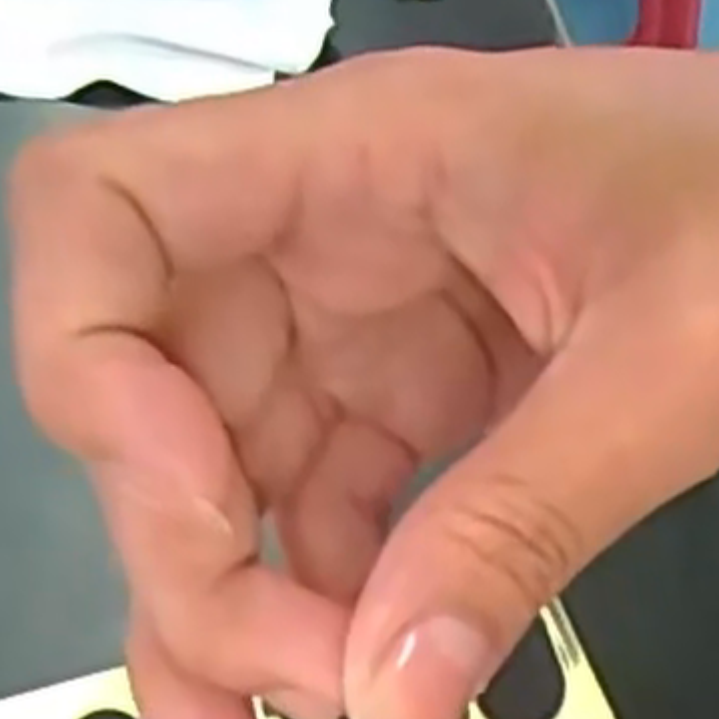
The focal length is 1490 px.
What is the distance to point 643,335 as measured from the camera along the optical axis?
0.167 meters

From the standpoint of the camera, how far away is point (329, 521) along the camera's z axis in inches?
7.85

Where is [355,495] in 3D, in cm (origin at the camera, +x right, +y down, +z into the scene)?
(0.0, 1.8, 20.1)

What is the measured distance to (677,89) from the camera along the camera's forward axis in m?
0.178

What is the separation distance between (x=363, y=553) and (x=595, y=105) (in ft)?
0.219

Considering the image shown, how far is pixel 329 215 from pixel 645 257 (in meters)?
0.037

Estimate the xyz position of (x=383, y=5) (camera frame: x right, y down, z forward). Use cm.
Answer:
(0.7, -10.2, 42.0)

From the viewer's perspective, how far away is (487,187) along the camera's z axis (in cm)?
16.4

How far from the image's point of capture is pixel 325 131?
0.162 metres

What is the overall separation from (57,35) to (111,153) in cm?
26.2

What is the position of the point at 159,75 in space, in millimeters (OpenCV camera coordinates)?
(-55, -78, 406)

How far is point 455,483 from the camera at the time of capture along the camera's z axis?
0.171 meters

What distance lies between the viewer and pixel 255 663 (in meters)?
0.168

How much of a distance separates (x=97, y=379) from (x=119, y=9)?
0.280 metres

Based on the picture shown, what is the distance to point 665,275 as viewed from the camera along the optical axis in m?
0.168

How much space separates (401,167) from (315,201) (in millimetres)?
10

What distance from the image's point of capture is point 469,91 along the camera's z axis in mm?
165
